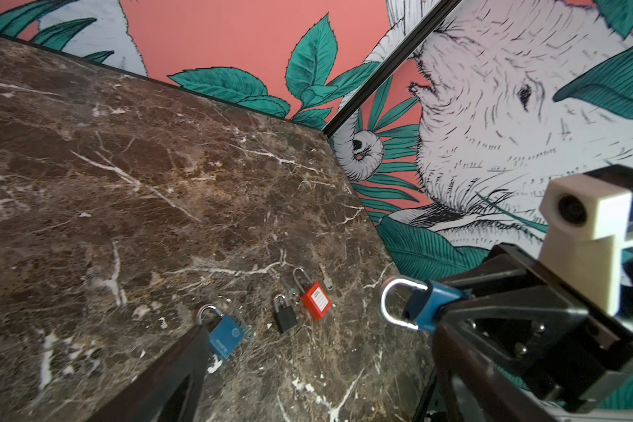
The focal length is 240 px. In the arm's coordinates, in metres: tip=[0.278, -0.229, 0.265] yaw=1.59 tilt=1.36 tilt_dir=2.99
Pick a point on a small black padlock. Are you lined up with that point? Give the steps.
Small black padlock: at (285, 316)
Going straight down, the gripper lands: below the image
Gap right in the image ≈ 0.138 m
Gap up in the image ≈ 0.127 m
Image right, in the arm's axes = (cos(yaw), sin(yaw)) = (cos(1.59), sin(1.59)) = (-0.019, 1.000)
Image up, in the arm's axes = (-sin(yaw), cos(yaw)) = (-1.000, -0.019)
Move = gap right · image right + gap up · image up = 0.138 · (-0.019, 1.000) + 0.127 · (-1.000, -0.019) = (-0.130, 0.136) m
Target = tip + move = (0.278, -0.229) + (-0.130, 0.136) = (0.148, -0.093) m
Distance to move = √((-0.130)² + 0.136²) = 0.188 m
Lined up (within 0.02 m)? 0.188 ≥ 0.02, so no
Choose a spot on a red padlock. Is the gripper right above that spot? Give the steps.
Red padlock: at (316, 301)
Going straight down, the gripper lands: below the image
Gap right in the image ≈ 0.190 m
Gap up in the image ≈ 0.161 m
Image right, in the arm's axes = (cos(yaw), sin(yaw)) = (cos(1.59), sin(1.59)) = (-0.019, 1.000)
Image up, in the arm's axes = (-sin(yaw), cos(yaw)) = (-1.000, -0.019)
Move = gap right · image right + gap up · image up = 0.190 · (-0.019, 1.000) + 0.161 · (-1.000, -0.019) = (-0.165, 0.187) m
Target = tip + move = (0.278, -0.229) + (-0.165, 0.187) = (0.113, -0.042) m
Distance to move = √((-0.165)² + 0.187²) = 0.249 m
Lined up (within 0.02 m)? 0.249 ≥ 0.02, so no
